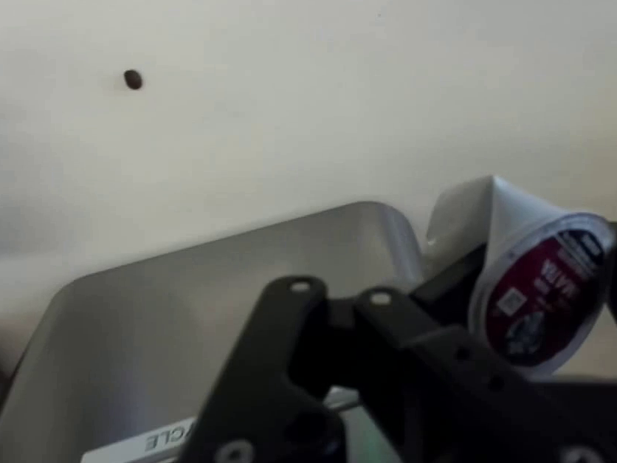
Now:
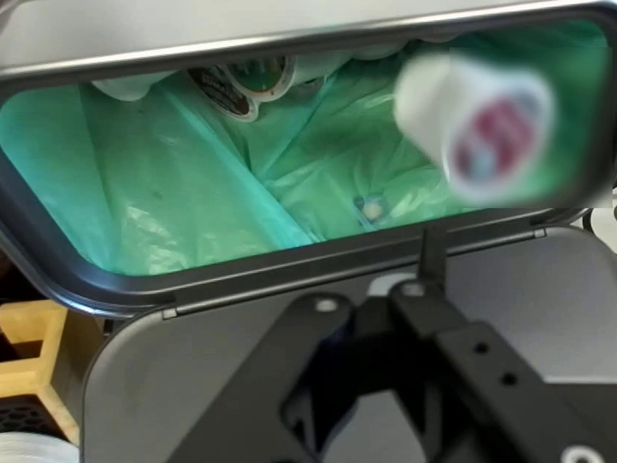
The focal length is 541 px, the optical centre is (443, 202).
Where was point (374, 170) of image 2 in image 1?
out of view
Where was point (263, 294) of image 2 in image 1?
out of view
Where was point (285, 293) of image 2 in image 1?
out of view
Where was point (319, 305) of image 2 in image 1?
on the gripper
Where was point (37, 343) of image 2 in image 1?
out of view
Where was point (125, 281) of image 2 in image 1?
out of view
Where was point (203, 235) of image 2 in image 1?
out of view
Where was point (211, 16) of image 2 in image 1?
out of view
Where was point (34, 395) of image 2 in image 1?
out of view
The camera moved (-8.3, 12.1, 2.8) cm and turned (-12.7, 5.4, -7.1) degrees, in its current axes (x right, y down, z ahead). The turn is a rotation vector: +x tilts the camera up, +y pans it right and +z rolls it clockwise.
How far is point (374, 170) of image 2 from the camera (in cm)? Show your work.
In image 1: out of view, so can't triangulate
Depth ≈ 29.7 cm
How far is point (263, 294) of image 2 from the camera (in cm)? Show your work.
In image 1: out of view, so can't triangulate
Depth ≈ 24.5 cm
